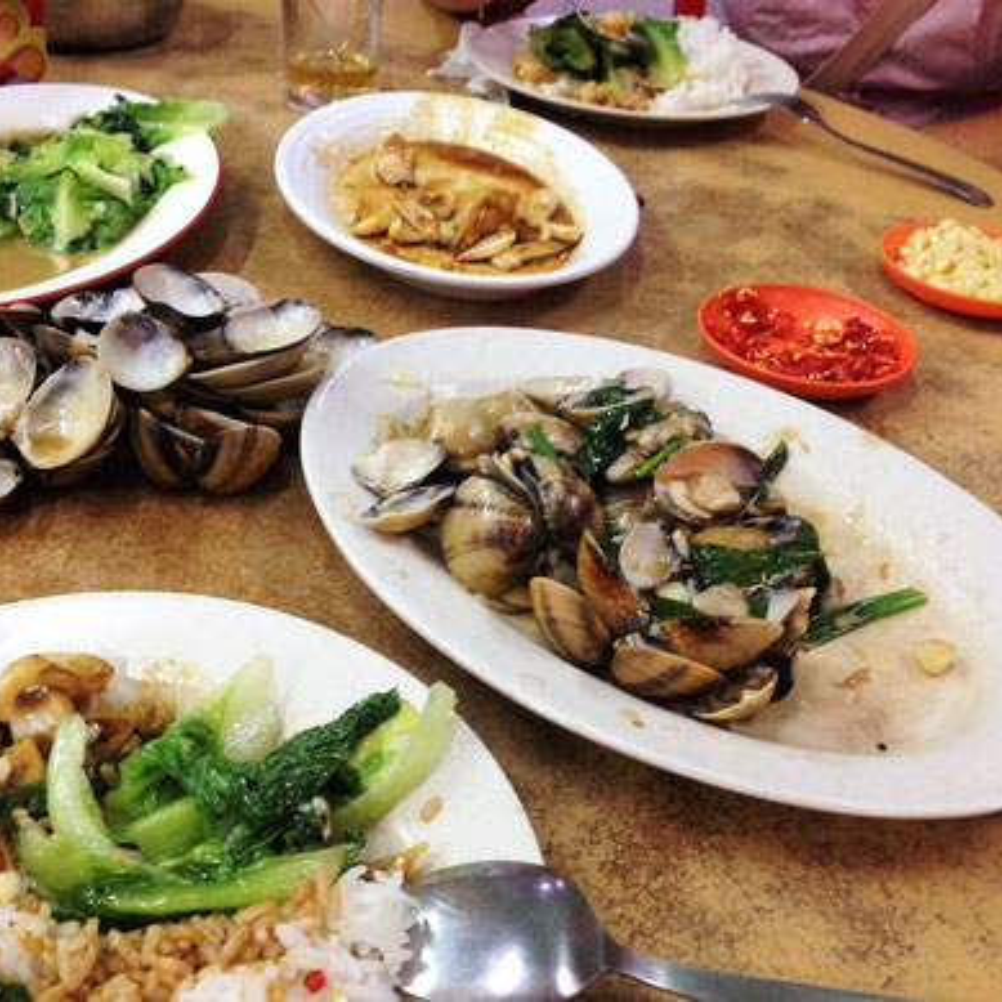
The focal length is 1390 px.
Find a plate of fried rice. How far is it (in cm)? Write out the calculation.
Location: (640, 101)
Edge pixels: (472, 60), (797, 86)
Size in the image = sqrt((797 - 472)^2 + (86 - 60)^2) = 326 px
Actual size ≈ 20.1 cm
Depth = focal length * actual size / size in the image = 1390 * 20.1 / 326 = 85.7 cm
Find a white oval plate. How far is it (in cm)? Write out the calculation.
Location: (472, 130)
Edge pixels: (276, 148), (637, 215)
Size in the image = sqrt((637 - 276)^2 + (215 - 148)^2) = 367 px
Actual size ≈ 19.9 cm
Depth = focal length * actual size / size in the image = 1390 * 19.9 / 367 = 75.4 cm
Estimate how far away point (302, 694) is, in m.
0.464
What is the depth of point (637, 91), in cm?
86.4
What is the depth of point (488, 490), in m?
0.509
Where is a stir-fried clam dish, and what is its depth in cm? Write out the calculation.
Location: (622, 534)
Edge pixels: (385, 441), (843, 632)
Size in the image = sqrt((843 - 385)^2 + (632 - 441)^2) = 496 px
Actual size ≈ 18.3 cm
Depth = focal length * actual size / size in the image = 1390 * 18.3 / 496 = 51.3 cm
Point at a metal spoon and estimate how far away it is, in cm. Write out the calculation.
Location: (874, 150)
Edge pixels: (753, 94), (992, 204)
Size in the image = sqrt((992 - 753)^2 + (204 - 94)^2) = 263 px
Actual size ≈ 16.0 cm
Depth = focal length * actual size / size in the image = 1390 * 16.0 / 263 = 84.6 cm
